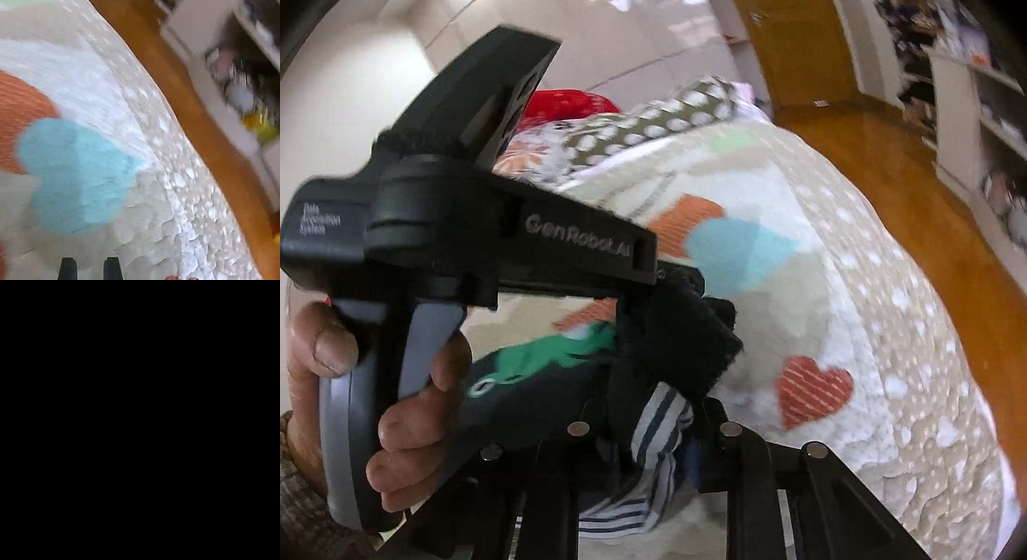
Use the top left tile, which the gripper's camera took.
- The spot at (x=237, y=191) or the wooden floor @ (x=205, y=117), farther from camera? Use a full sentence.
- Ranking the spot at (x=237, y=191) and the wooden floor @ (x=205, y=117) by depth, the farther comes out as the wooden floor @ (x=205, y=117).
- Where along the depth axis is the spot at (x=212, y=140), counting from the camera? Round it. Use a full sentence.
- In this image, the depth of the spot at (x=212, y=140) is roughly 1.25 m.
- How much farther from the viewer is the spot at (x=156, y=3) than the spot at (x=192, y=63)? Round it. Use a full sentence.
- From the camera, the spot at (x=156, y=3) is more distant than the spot at (x=192, y=63) by 0.47 m.
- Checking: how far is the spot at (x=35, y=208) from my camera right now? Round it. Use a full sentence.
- The range from the camera to the spot at (x=35, y=208) is 0.16 m.
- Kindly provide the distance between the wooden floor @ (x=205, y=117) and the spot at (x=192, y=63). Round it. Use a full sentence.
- The 3D distance between the wooden floor @ (x=205, y=117) and the spot at (x=192, y=63) comes to 0.33 m.
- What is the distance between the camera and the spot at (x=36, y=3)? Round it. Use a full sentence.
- In camera coordinates, the spot at (x=36, y=3) has a depth of 0.29 m.
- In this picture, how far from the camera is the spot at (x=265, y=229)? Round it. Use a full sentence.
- The depth of the spot at (x=265, y=229) is 1.12 m.
